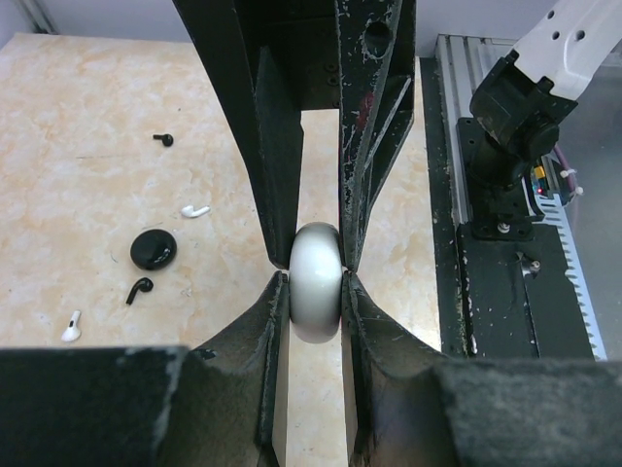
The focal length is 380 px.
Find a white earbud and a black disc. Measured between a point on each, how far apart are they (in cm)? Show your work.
White earbud: at (189, 211), depth ≈ 45.1 cm
Black disc: at (154, 247), depth ≈ 41.2 cm
Offset in the image plane ≈ 4.9 cm
Depth offset = 45.1 − 41.2 = 3.9 cm
Straight-line distance = √(offset in the image plane² + depth offset²) = √(4.9² + 3.9²) = 6.3 cm
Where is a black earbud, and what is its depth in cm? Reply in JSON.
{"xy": [143, 284], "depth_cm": 39.7}
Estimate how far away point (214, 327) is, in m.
0.384
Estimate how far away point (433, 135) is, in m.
0.547
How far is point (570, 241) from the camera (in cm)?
43.2
